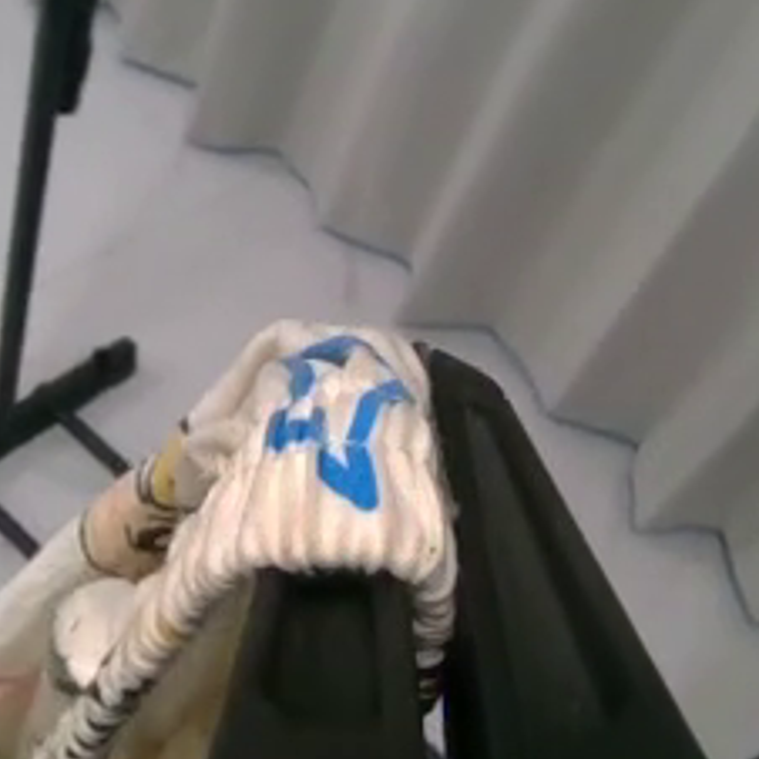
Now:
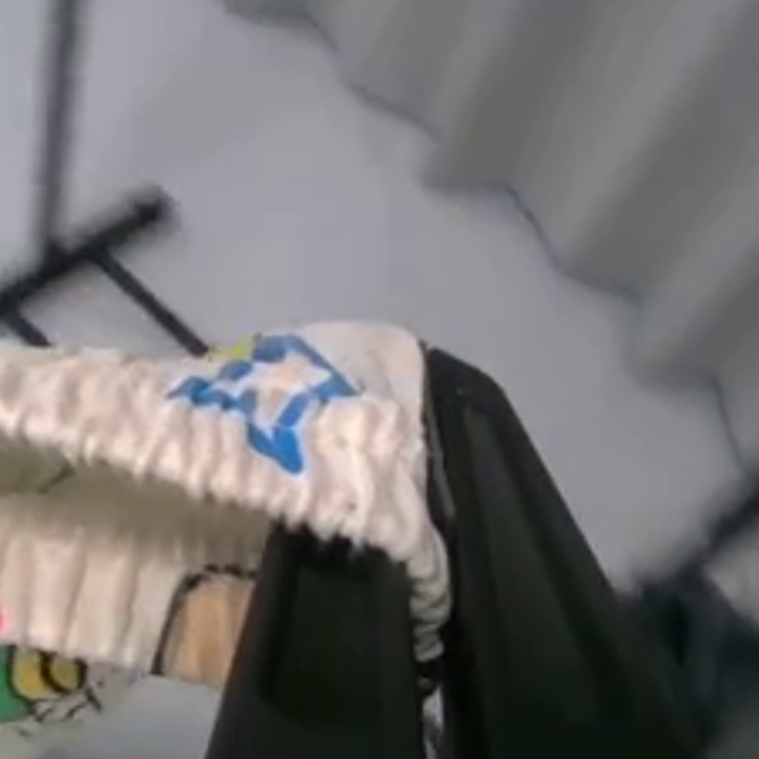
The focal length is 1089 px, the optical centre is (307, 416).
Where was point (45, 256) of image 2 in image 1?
[7, 421]
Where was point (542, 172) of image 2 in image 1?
[529, 314]
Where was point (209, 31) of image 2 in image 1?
[176, 171]
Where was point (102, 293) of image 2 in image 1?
[68, 456]
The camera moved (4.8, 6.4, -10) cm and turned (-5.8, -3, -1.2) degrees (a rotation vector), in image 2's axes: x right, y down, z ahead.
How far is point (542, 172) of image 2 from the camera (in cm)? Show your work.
Match in image 1: (529, 314)
Lens distortion: small
Corrected for the turn = (529, 314) rotated by (5.8, 3, 1.2) degrees = (596, 205)
Shift in x = 596 - 542 = 54 px
Pixels from centre = 596 - 307 = 289 px
Depth = (focal length * move right - pixels from centre * move ahead) / shift = (1089 * 4.8 - 289 * (-10)) / 54 = (5227.2 - (-2890)) / 54 = 8117.2 / 54 = 150.3 cm
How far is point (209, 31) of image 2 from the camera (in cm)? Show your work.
Match in image 1: (176, 171)
Lens distortion: small
Corrected for the turn = (176, 171) rotated by (5.8, 3, 1.2) degrees = (237, 51)
Shift in x = 237 - 209 = 28 px
Pixels from centre = 237 - 307 = -70 px
Depth = (focal length * move right - pixels from centre * move ahead) / shift = (1089 * 4.8 - (-70) * (-10)) / 28 = (5227.2 - 700) / 28 = 4527.2 / 28 = 161.7 cm
